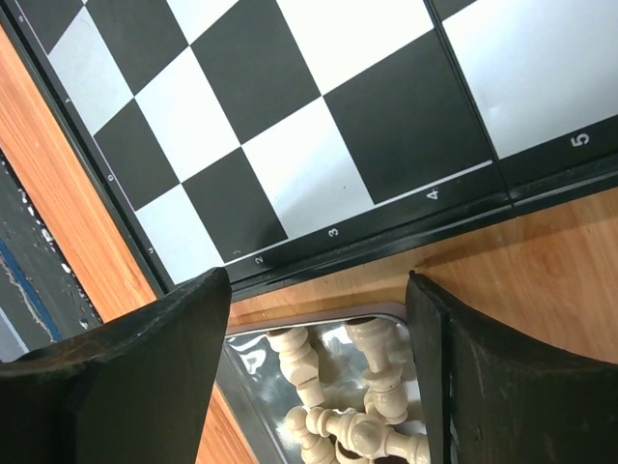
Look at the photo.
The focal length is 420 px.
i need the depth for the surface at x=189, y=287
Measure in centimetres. 12.8cm
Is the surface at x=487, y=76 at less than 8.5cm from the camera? No
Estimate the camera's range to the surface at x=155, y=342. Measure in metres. 0.090m
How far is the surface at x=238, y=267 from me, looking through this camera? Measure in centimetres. 19.2cm
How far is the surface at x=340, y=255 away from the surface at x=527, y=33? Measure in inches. 3.7in
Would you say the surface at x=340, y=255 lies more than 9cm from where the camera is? Yes
